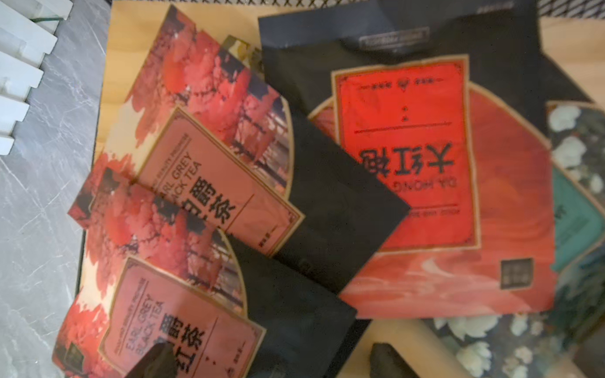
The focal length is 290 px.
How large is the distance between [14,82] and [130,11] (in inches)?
10.55

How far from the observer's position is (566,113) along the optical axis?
10.2 cm

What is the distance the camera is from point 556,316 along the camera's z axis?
9.7 centimetres

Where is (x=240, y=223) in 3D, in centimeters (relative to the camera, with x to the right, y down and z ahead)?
(-1.9, 1.0, 8.9)

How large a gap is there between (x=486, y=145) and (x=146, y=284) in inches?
4.42

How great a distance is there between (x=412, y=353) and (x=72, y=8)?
1.296ft

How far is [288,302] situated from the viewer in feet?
0.29

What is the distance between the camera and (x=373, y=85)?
9.1cm

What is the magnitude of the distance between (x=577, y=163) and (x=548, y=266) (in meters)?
0.03

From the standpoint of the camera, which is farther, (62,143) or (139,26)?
(62,143)

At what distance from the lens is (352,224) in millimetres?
88

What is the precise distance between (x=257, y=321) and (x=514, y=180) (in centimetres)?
8.6

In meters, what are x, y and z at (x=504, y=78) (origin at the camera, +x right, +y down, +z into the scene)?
(0.057, -0.030, 0.094)

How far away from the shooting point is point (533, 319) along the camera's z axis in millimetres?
96

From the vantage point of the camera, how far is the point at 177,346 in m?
0.09

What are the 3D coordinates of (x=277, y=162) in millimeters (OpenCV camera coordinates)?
(-8, -7, 89)

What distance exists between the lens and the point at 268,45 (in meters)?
0.09

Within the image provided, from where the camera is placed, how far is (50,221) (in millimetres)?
274

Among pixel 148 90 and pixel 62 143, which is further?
pixel 62 143

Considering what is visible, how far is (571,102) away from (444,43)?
1.77 inches
